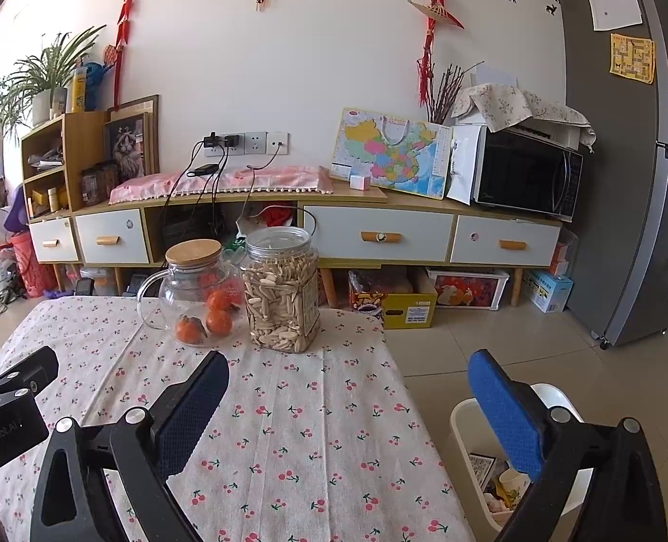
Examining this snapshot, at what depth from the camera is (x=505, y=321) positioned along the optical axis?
991 mm

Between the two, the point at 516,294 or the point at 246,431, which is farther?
the point at 516,294

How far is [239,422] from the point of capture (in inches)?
11.09

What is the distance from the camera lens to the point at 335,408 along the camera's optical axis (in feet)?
1.00

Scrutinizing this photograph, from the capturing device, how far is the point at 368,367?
0.38m

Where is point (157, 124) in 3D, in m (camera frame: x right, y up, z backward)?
(-0.745, 0.608, -0.961)

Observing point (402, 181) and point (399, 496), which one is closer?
point (399, 496)

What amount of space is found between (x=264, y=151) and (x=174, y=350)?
0.89 meters

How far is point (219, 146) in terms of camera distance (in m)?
1.00

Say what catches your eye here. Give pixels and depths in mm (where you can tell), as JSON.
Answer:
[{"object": "trash", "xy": [498, 486], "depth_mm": 354}, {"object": "glass jug", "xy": [192, 295]}]

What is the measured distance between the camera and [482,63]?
87.7 centimetres

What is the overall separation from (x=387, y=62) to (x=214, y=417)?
1.18 meters

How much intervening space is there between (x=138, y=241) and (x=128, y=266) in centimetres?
12.6

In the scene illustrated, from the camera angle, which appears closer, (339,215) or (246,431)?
(246,431)

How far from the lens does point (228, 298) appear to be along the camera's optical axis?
1.337 feet

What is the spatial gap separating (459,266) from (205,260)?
2.974 feet

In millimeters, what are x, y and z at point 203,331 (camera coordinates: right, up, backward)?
(-188, -87, -390)

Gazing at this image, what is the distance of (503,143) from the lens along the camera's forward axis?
724mm
